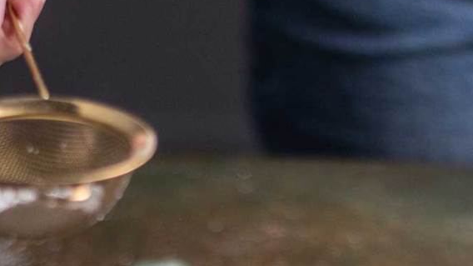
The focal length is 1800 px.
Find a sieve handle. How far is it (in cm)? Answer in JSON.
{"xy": [24, 52], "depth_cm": 76.8}
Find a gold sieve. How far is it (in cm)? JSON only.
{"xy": [36, 156], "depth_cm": 81.9}
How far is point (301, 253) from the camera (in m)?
1.062
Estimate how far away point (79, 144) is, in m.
0.811
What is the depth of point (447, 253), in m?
1.059
